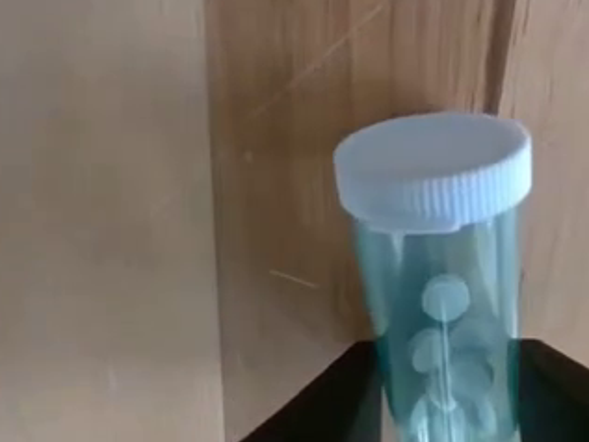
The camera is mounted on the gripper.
Input: What distance is the surface at column 472, row 439 from the camera at?
Options: 49 millimetres | 13 millimetres | 25 millimetres | 95 millimetres
Output: 95 millimetres
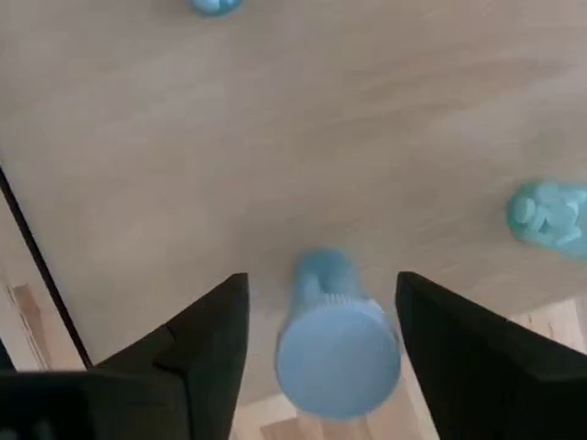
Input: What distance is the surface at column 17, row 198 from the camera at?
Options: 87 millimetres | 142 millimetres
Output: 142 millimetres
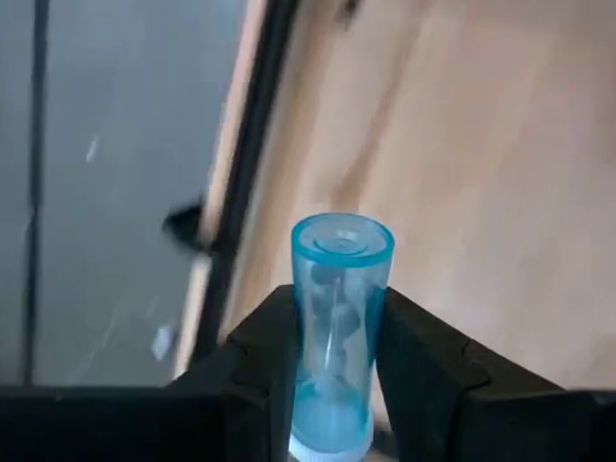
Input: What distance is the surface at column 22, row 107 from the camera at?
Options: 753 millimetres | 1544 millimetres | 3166 millimetres
Output: 1544 millimetres
